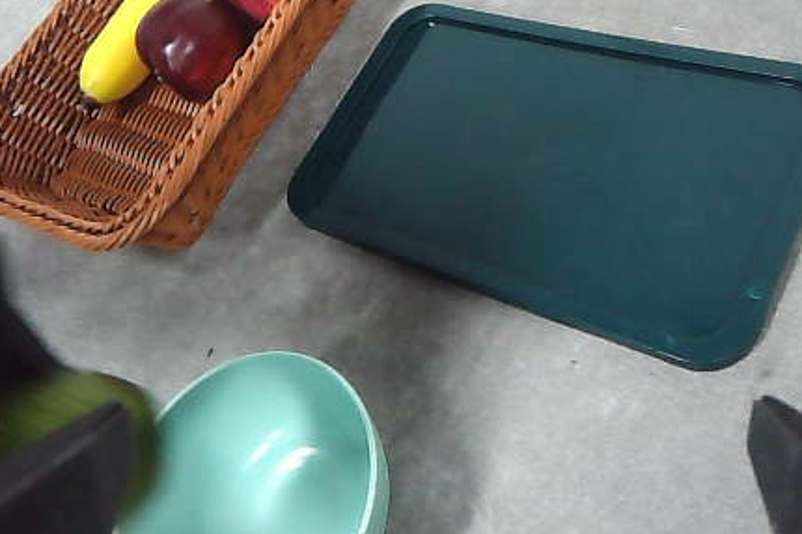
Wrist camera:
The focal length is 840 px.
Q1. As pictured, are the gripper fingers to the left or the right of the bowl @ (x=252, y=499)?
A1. Right

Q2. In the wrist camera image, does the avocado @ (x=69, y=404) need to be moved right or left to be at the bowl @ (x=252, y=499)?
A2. Right

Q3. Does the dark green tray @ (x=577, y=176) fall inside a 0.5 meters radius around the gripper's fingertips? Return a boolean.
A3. True

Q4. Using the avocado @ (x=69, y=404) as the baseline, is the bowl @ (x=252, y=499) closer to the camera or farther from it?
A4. Farther

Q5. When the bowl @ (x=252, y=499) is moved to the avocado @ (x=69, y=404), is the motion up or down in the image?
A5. Up

